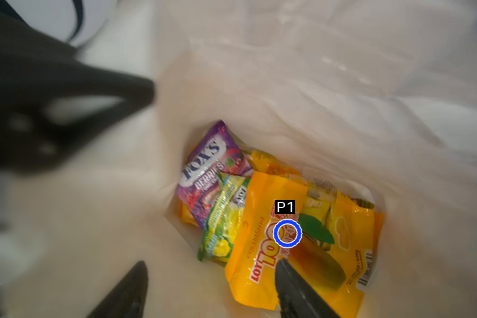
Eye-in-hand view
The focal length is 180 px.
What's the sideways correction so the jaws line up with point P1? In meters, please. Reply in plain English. 0.087m to the right.
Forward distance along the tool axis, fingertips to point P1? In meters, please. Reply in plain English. 0.088m forward.
